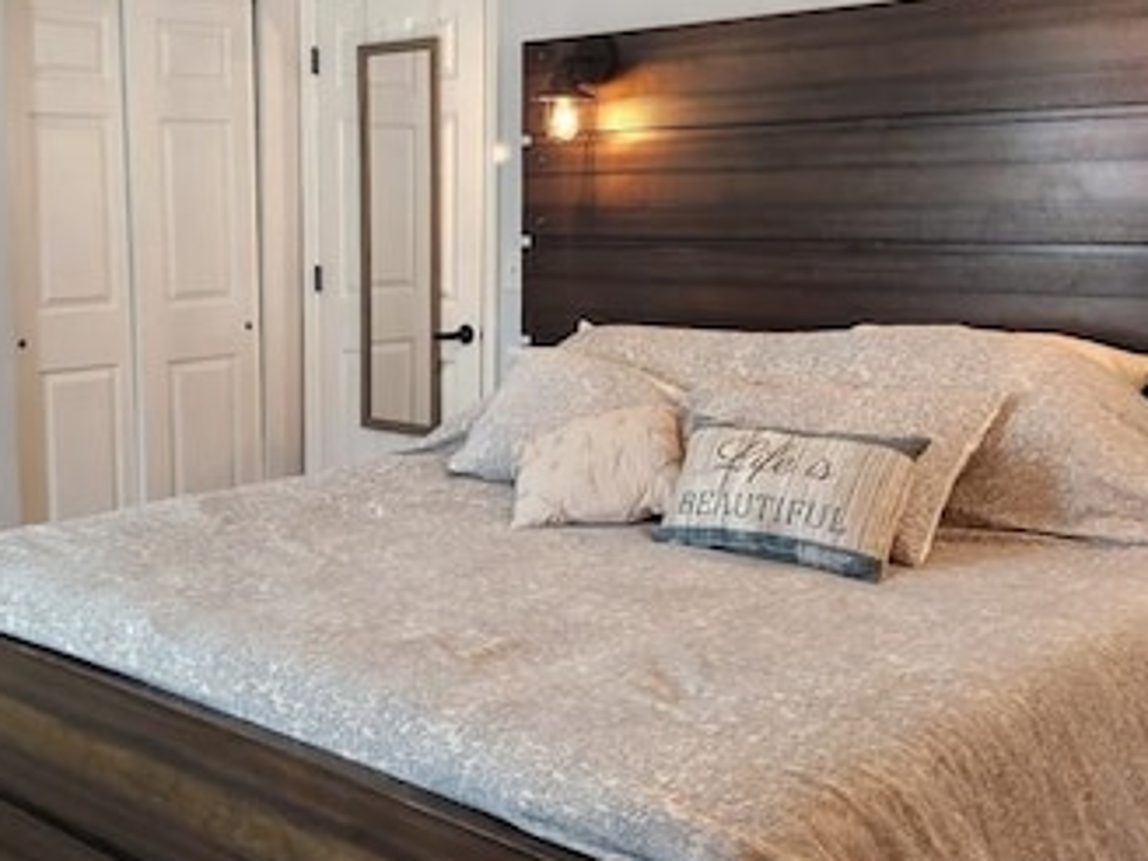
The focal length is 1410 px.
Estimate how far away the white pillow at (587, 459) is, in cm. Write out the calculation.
Edges: (518, 465), (681, 463)
True span ~ 33.9 cm
Span in the image = sqrt((681 - 518)**2 + (465 - 463)**2) = 163 px
Depth = focal length * true span / span in the image = 1410 * 33.9 / 163 = 293.2 cm
